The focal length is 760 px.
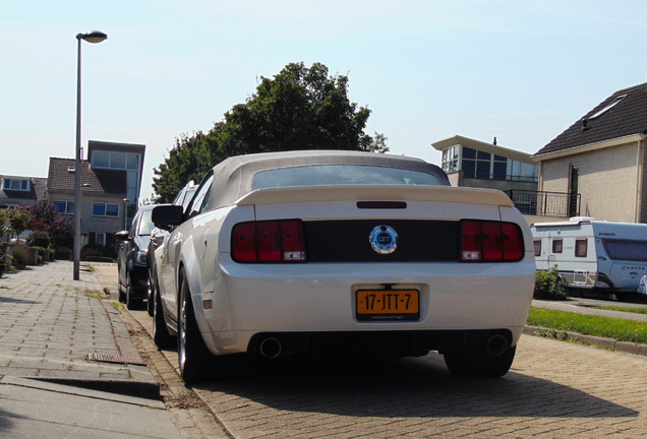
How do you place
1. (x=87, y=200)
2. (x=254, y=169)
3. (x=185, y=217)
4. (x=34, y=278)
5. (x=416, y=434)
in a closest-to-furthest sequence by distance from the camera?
(x=416, y=434) → (x=254, y=169) → (x=185, y=217) → (x=34, y=278) → (x=87, y=200)

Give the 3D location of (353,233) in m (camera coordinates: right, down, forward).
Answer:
(0.18, 0.08, 4.58)

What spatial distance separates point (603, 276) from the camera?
23.7 meters

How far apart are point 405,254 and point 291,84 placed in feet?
117

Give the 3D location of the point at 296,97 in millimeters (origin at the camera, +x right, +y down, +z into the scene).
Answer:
(-1407, -6397, 39500)

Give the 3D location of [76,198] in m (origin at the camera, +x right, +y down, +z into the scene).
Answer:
(-7.90, -0.67, 24.23)

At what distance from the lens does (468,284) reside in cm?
460

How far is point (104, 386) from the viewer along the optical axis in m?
4.78

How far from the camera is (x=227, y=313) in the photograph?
4492mm

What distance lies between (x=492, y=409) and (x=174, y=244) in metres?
3.02

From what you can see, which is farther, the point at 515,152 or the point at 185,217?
the point at 515,152

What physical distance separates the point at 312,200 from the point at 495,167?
45.0 m

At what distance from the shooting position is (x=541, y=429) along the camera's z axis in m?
4.04

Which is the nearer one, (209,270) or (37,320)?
(209,270)

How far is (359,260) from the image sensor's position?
4.55m

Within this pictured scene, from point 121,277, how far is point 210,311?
957 centimetres

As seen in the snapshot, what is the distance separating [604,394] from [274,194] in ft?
9.15

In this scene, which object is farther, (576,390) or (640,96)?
(640,96)

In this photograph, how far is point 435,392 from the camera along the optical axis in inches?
200

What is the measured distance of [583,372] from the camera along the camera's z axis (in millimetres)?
6766

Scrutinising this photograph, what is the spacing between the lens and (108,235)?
7512 centimetres

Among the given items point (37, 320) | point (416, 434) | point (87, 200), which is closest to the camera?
point (416, 434)

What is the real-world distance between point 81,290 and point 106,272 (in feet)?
49.0
